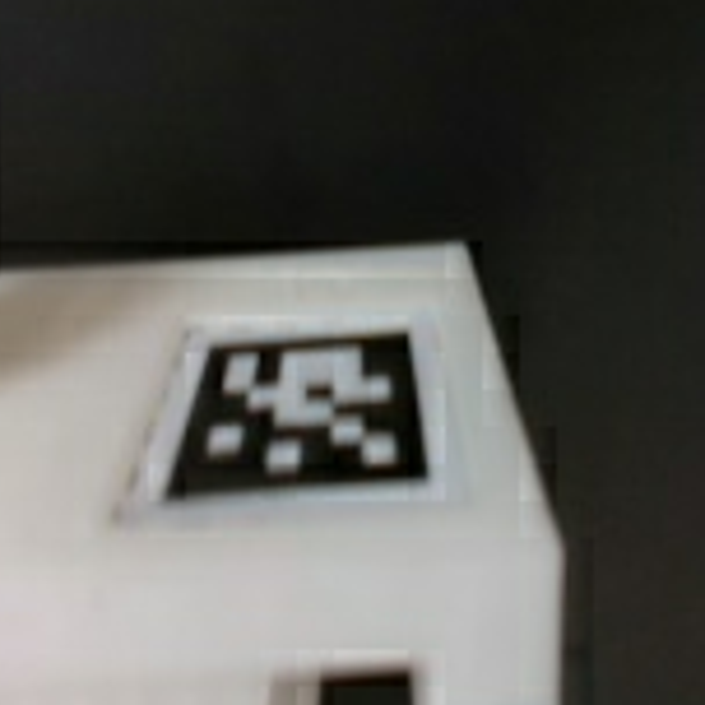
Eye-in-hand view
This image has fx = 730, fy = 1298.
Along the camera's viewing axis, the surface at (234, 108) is 4 inches out.
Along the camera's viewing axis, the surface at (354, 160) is 4 inches out.
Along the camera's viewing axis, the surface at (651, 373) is 4 inches out.
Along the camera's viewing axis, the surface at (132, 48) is 4 inches out.
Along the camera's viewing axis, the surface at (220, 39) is 4 inches out.
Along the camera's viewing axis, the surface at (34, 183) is 4 inches out.
